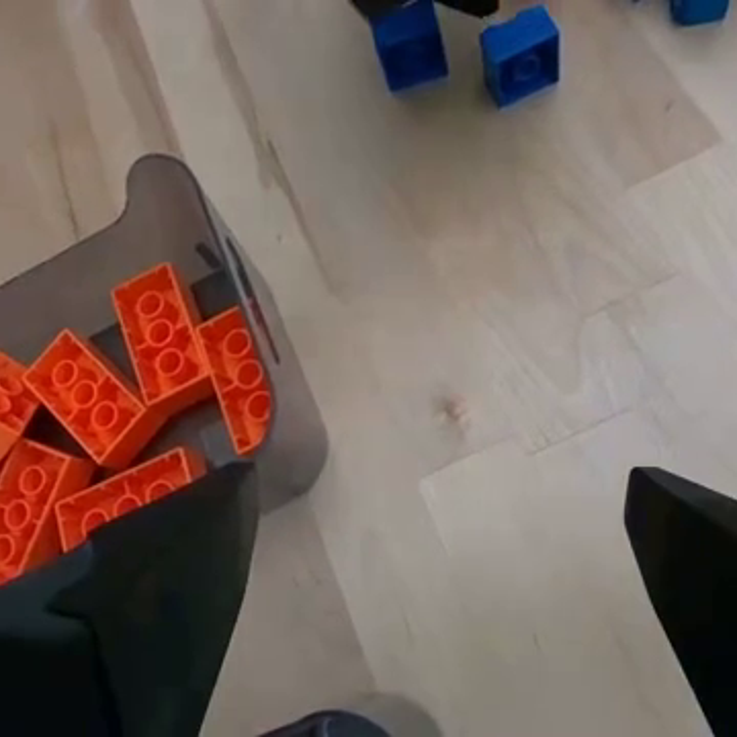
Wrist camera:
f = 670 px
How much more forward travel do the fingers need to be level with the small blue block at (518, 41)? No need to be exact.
about 24 centimeters
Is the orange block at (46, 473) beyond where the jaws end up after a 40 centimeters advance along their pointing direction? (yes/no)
no
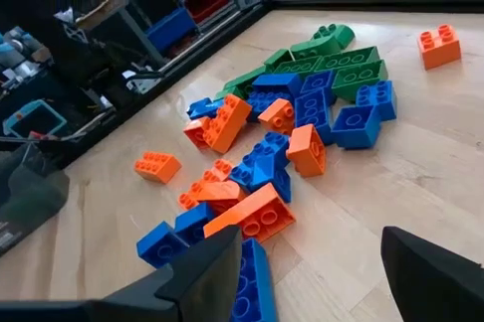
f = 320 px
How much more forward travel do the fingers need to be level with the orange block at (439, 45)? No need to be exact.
about 22 centimeters
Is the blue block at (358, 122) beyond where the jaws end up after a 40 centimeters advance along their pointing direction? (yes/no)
no
